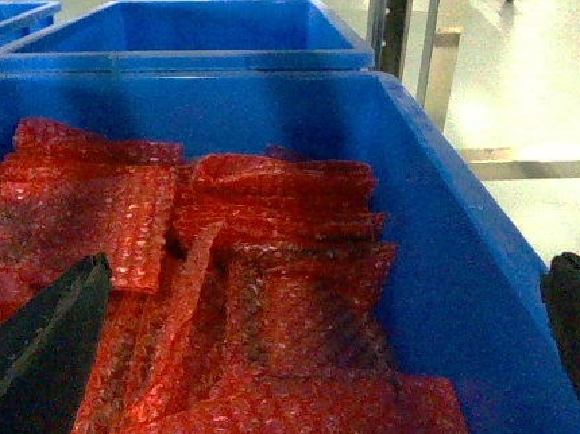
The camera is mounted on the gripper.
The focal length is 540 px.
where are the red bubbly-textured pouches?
they're piled inside the nearest blue bin.
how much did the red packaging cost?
can't tell from the photo
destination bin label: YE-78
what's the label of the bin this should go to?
YE-78
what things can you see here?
i can see blue bins, a bunch of red bubble-textured pouches, some metal posts and dark gripper fingers at the edges.
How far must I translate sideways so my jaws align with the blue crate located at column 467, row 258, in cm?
7.7 centimetres to the right
